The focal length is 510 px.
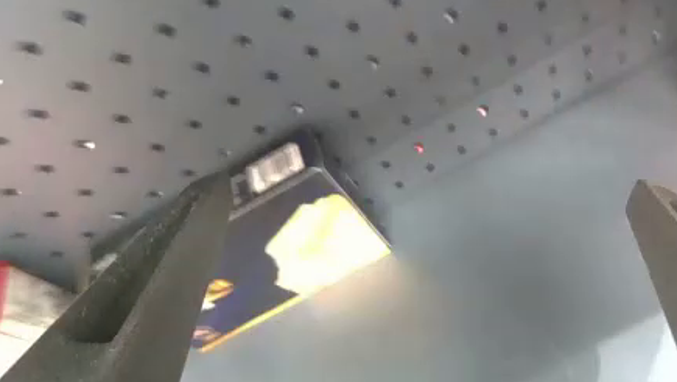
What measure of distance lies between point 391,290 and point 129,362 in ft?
0.91

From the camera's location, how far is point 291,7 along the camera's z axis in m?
0.26

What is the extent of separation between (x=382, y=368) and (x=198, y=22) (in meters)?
0.22

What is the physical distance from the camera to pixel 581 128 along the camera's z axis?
34.4 cm

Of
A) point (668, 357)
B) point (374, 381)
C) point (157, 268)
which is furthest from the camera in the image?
point (374, 381)

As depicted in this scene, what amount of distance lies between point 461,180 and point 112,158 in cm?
22.3

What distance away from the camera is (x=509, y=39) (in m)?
0.31

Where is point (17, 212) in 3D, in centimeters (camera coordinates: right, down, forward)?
(-17.4, 1.3, 29.8)

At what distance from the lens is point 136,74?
0.26 metres

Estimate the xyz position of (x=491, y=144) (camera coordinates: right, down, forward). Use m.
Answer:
(0.110, -0.034, 0.364)

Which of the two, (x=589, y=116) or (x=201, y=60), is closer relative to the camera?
(x=201, y=60)

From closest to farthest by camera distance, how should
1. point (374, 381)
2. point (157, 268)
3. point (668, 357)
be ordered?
point (157, 268), point (668, 357), point (374, 381)

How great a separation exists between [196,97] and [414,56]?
4.83 inches

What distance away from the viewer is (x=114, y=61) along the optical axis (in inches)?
10.03

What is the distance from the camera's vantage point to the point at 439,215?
0.36 m

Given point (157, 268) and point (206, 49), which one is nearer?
point (157, 268)

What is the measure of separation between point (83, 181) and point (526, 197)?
0.877ft

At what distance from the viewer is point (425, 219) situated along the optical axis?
363 millimetres

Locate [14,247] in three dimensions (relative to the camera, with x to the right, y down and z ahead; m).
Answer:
(-0.185, 0.033, 0.313)

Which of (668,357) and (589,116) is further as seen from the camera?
(589,116)

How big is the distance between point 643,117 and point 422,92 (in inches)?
5.93

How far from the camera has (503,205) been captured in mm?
340

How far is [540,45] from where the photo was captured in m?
0.32
